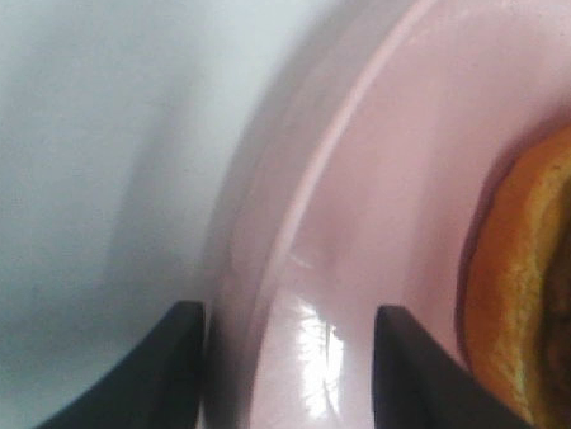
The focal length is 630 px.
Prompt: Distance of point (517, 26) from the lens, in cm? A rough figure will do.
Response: It's about 17 centimetres away.

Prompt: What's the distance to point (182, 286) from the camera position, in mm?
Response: 124 millimetres from the camera.

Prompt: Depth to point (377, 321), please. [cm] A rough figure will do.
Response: Its depth is about 12 centimetres.

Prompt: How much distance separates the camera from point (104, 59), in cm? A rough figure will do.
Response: 11 centimetres from the camera.

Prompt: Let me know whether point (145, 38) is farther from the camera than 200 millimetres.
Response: nope

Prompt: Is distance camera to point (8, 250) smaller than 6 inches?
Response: yep

